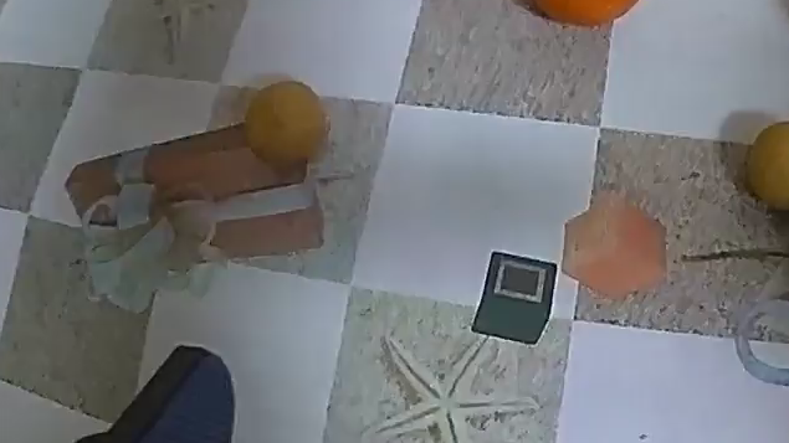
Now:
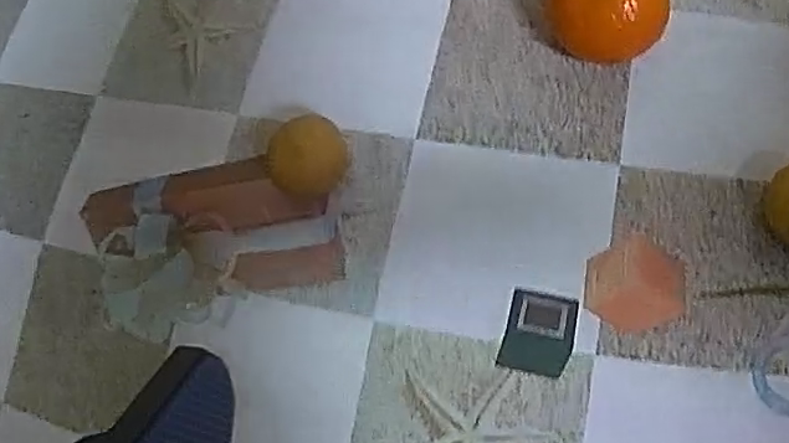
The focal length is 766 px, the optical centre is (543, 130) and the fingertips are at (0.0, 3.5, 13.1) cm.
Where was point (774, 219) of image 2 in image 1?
[757, 180]
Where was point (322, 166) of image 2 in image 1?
[300, 133]
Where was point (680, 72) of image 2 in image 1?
[662, 34]
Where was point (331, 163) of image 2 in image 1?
[309, 130]
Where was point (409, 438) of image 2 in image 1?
[385, 405]
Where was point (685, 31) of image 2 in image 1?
out of view
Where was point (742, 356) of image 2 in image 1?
[724, 321]
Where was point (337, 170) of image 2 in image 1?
[315, 137]
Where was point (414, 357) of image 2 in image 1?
[390, 323]
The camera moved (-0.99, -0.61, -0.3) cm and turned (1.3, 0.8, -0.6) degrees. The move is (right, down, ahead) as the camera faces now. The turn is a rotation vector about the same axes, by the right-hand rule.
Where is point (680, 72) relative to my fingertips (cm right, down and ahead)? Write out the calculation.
Same point in image 1: (662, 34)
Lens distortion: small
Without the rotation = (662, 34) rotated by (-1.3, -0.8, 0.6) degrees = (652, 53)
Shift in x = 652 - 680 = -28 px
Pixels from centre = 652 - 543 = 109 px
Depth = (focal length · move right - pixels from centre · move ahead) / shift = (766 · (-0.99) - 109 · (-0.3)) / (-28) = (-758.34 - (-32.7)) / (-28) = -725.64 / (-28) = 25.9 cm
Right of the camera = (x - centre x) · depth / focal length = (680 - 543) · 25.9 / 766 = 4.6 cm
Down from the camera = (y - centre y) · depth / focal length = (72 - 130) · 25.9 / 766 = -2.0 cm
From the fingertips = (right, down, depth) - fingertips = (4.6, -2.0, 25.9) - (0.0, 3.5, 13.1) = (4.6, -5.5, 12.8) cm
Between the fingers? no
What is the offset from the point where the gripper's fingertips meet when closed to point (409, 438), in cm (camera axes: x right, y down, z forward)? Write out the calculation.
Same point in image 1: (385, 405)
Lens distortion: large, but it has little effect on this depth
Without the rotation = (385, 405) rotated by (-1.3, -0.8, 0.6) degrees = (369, 424)
Shift in x = 369 - 409 = -40 px
Pixels from centre = 369 - 543 = -174 px
Depth = (focal length · move right - pixels from centre · move ahead) / shift = (766 · (-0.99) - (-174) · (-0.3)) / (-40) = (-758.34 - 52.2) / (-40) = -810.54 / (-40) = 20.3 cm
Right of the camera ≈ -3.8 cm
Down from the camera ≈ 8.7 cm
From the fingertips = (right, down, depth) - fingertips = (-3.8, 8.7, 20.3) - (0.0, 3.5, 13.1) = (-3.8, 5.2, 7.2) cm
Between the fingers? no
